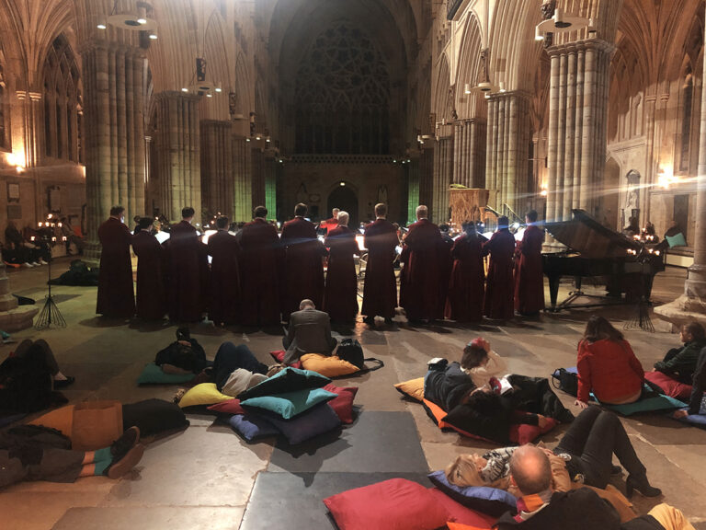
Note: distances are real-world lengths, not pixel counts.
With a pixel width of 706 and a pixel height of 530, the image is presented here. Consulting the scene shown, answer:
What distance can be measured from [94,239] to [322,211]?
29577 mm

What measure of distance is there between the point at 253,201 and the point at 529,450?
29.8 metres

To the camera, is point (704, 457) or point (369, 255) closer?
point (704, 457)

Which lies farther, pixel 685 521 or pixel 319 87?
pixel 319 87

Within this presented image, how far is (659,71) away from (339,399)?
2141 centimetres

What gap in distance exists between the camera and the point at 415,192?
36.6 m

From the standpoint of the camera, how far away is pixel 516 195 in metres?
17.9

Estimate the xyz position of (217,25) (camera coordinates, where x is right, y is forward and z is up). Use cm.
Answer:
(-537, 2217, 949)

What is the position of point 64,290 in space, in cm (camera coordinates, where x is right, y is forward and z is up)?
(-603, 1170, -53)

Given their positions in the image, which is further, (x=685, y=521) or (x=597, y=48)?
(x=597, y=48)

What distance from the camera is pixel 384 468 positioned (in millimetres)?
3943

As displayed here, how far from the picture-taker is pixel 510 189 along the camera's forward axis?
17828mm

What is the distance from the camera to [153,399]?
15.3 ft

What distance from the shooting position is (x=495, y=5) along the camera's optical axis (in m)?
17.4

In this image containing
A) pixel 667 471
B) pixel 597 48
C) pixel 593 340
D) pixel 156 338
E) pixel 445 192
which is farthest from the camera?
pixel 445 192

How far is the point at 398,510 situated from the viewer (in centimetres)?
317

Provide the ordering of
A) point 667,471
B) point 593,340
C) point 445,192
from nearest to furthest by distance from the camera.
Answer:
1. point 667,471
2. point 593,340
3. point 445,192

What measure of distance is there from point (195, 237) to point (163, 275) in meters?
0.81

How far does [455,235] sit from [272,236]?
6563 millimetres

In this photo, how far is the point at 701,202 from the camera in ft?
24.9

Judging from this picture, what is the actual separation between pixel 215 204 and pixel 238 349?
18.5 m

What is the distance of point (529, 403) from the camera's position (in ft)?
15.9

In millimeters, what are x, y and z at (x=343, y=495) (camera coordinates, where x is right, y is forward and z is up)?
(-58, 3373, -1388)
